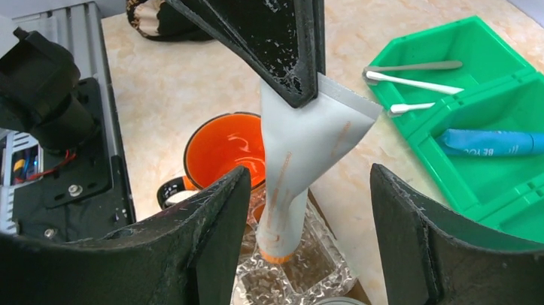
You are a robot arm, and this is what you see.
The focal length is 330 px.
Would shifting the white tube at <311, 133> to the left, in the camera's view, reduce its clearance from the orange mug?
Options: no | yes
yes

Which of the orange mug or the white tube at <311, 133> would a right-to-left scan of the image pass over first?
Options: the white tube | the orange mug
the white tube

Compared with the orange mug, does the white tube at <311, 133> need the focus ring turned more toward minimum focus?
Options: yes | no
yes

